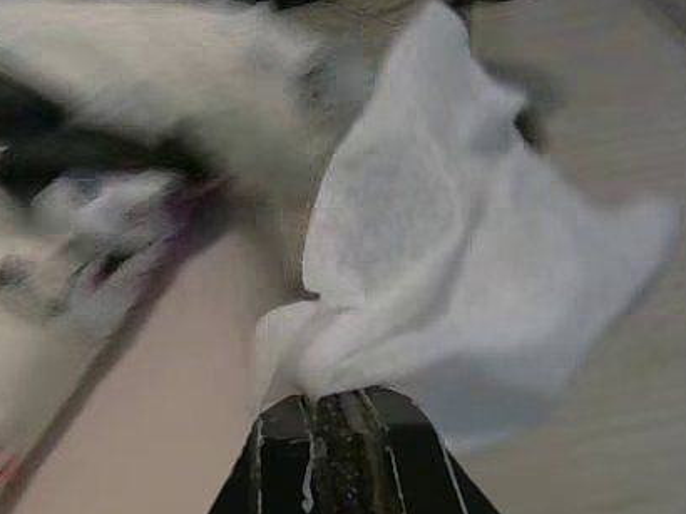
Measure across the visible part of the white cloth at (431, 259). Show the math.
True span ≈ 5.9 cm
Opposite edges: (326, 176), (573, 371)
Apparent span = sqrt((573 - 326)^2 + (371 - 176)^2) = 315 px
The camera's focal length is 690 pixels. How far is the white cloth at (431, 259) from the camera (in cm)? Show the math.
Distance = focal length * true span / apparent span = 690 * 5.9 / 315 = 12.9 cm
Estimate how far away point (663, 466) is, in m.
0.85
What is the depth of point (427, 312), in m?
0.12
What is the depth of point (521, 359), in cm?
12.0
